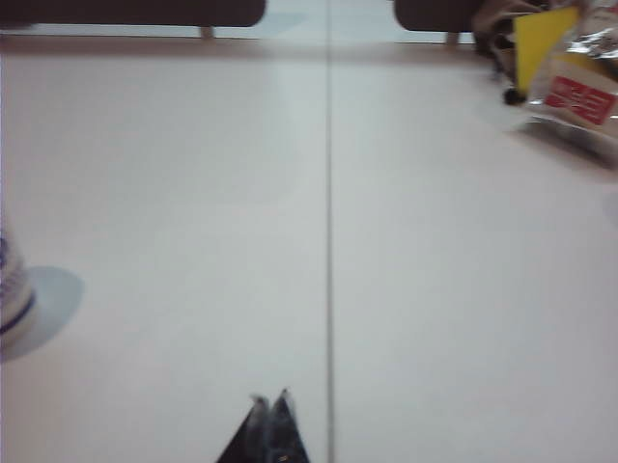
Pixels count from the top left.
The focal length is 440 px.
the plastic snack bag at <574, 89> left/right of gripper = Right.
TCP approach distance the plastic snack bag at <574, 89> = 37.1 cm.
